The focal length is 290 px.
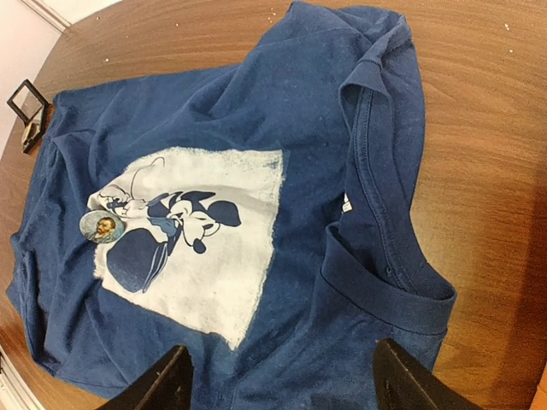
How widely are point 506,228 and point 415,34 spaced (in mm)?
182

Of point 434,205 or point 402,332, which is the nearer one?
point 402,332

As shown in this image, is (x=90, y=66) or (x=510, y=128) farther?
(x=90, y=66)

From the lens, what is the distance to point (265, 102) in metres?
0.21

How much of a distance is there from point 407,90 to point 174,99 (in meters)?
0.22

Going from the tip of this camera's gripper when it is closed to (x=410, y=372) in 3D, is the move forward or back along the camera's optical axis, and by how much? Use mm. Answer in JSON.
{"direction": "back", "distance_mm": 28}

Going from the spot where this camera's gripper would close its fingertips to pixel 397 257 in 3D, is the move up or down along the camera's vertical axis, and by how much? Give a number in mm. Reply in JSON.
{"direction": "up", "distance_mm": 21}

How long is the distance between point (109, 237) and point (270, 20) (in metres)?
0.28

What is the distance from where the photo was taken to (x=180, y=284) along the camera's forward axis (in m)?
0.21

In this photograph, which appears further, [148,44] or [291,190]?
[148,44]

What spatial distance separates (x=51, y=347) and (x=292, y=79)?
38.7 cm

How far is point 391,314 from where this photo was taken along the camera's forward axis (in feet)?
0.51

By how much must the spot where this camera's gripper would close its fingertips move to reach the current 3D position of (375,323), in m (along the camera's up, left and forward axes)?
(-0.016, -0.056, 0.062)

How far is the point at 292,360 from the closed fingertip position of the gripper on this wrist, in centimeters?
7.6

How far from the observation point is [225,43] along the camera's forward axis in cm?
27.7

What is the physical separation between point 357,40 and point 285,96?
74 millimetres

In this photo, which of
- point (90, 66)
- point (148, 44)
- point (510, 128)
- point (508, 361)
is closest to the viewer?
point (508, 361)

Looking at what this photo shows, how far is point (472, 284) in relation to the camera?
6.15 inches

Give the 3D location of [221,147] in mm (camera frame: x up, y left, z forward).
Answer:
(44, 44, 225)

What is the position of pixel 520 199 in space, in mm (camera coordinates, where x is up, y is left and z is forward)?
(2, -173, 157)

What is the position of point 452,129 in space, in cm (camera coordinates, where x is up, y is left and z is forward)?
(5.5, -13.0, 18.5)

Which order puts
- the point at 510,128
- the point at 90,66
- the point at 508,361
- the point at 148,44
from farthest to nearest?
the point at 90,66 → the point at 148,44 → the point at 510,128 → the point at 508,361

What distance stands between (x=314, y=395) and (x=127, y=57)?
43.9cm

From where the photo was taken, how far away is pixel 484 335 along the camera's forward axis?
144 millimetres

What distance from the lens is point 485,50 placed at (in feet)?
0.62

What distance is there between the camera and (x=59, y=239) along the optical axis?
0.914ft

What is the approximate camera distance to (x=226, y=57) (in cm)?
27.0
